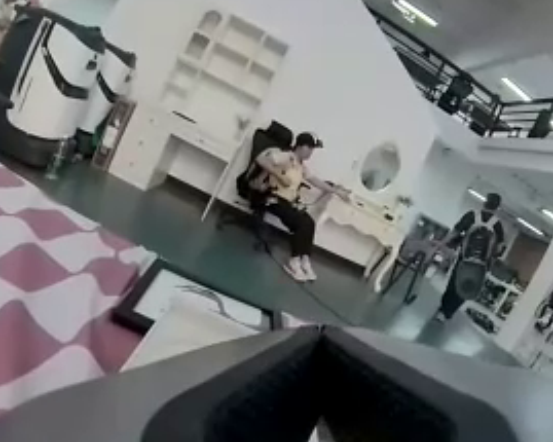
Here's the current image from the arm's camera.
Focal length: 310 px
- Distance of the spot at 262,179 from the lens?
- Approximately 273.8 cm.
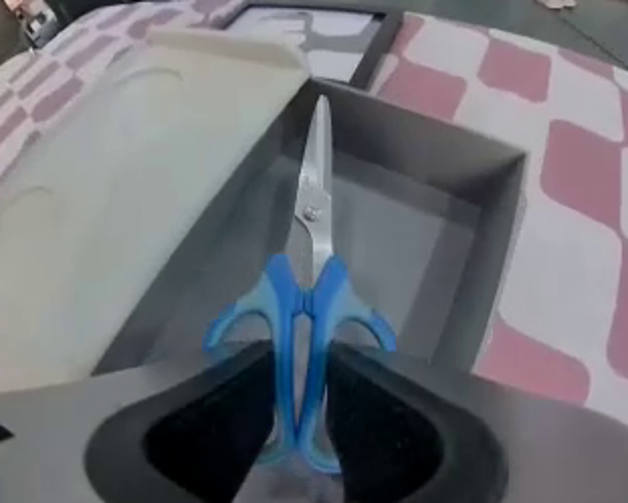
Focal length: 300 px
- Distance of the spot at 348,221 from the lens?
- Approximately 18.3 cm.
